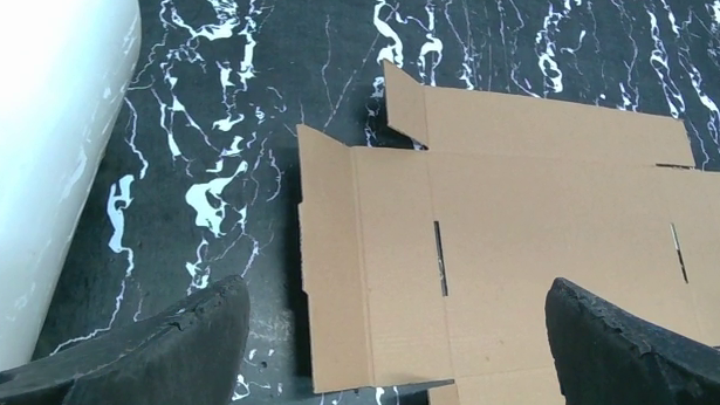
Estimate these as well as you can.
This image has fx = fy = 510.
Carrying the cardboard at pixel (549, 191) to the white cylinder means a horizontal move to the left in the frame.
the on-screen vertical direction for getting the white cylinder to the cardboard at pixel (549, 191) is down
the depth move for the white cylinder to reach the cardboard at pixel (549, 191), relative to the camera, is farther
